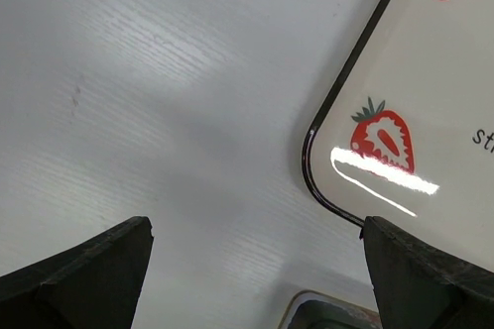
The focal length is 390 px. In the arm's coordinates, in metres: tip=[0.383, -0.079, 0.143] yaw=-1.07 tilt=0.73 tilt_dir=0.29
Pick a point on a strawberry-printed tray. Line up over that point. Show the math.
Strawberry-printed tray: pixel (448, 132)
Going straight down, the gripper lands at: (230, 174)
Offset right in the picture: about 0.165 m
Offset up in the picture: about 0.027 m
Picture right, in the arm's axes = (cos(yaw), sin(yaw)) = (cos(-1.07), sin(-1.07)) = (0.480, -0.877)
Picture up, in the arm's axes = (-sin(yaw), cos(yaw)) = (0.877, 0.480)
Move = offset right * picture right + offset up * picture up = 0.165 * (0.480, -0.877) + 0.027 * (0.877, 0.480) = (0.103, -0.132) m
New position = tip + move = (0.383, -0.079) + (0.103, -0.132) = (0.486, -0.211) m
Distance to move = sqrt(0.103^2 + (-0.132)^2) = 0.167 m
Lined up before moving (within 0.02 m)? 0.167 >= 0.02, so no
